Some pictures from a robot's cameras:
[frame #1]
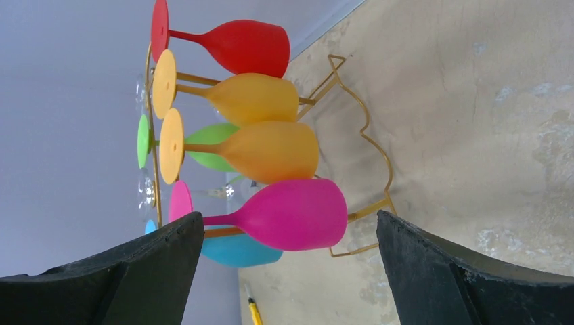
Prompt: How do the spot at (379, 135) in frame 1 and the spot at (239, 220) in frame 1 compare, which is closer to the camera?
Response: The spot at (239, 220) in frame 1.

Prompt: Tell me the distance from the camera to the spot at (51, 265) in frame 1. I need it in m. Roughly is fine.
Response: 0.70 m.

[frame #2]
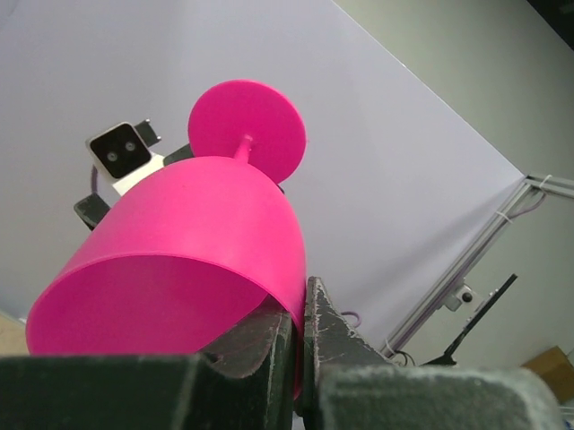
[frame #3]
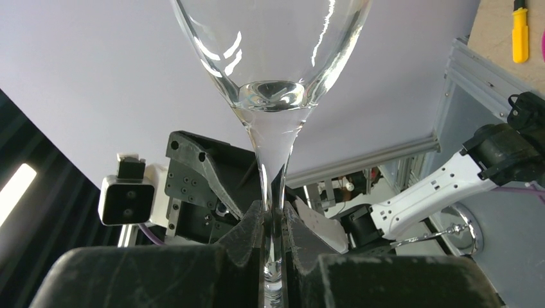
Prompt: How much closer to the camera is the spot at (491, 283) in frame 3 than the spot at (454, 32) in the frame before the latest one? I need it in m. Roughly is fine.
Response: 1.25 m.

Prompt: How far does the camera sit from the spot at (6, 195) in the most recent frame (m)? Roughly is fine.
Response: 1.63 m.

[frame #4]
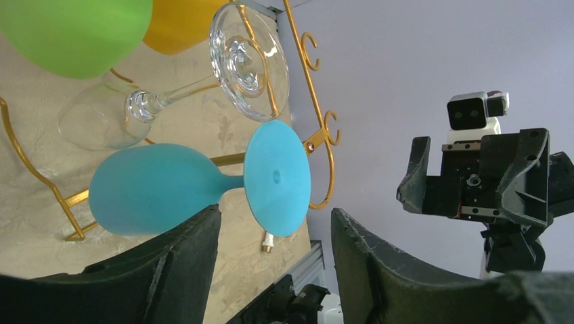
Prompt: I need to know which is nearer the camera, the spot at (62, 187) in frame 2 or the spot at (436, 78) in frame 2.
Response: The spot at (62, 187) in frame 2.

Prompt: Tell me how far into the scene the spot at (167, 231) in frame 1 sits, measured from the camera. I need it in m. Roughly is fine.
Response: 0.11 m.

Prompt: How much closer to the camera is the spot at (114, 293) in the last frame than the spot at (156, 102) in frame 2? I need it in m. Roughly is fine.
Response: 0.75 m.

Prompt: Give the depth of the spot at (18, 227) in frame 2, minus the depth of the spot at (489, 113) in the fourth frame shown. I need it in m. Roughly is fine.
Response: 0.53 m.

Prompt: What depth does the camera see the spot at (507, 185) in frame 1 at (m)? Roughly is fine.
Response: 0.35 m.

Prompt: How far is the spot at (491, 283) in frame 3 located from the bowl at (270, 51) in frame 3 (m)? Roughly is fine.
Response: 0.92 m.

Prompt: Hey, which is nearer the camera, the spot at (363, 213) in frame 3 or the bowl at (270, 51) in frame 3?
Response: The bowl at (270, 51) in frame 3.

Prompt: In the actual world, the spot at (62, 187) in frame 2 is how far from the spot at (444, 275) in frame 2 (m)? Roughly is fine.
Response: 0.86 m.

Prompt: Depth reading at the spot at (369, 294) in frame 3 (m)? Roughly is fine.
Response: 0.03 m.

